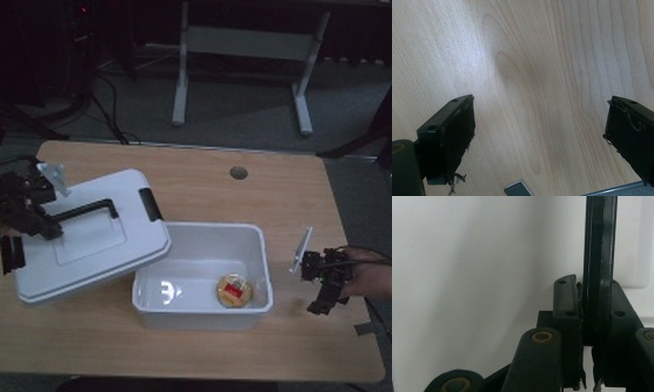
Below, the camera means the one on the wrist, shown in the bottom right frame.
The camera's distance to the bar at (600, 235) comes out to eight centimetres.
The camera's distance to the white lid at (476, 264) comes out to eighteen centimetres.
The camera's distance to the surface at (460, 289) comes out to eighteen centimetres.
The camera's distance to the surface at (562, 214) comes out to sixteen centimetres.
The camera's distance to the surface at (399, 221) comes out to eighteen centimetres.
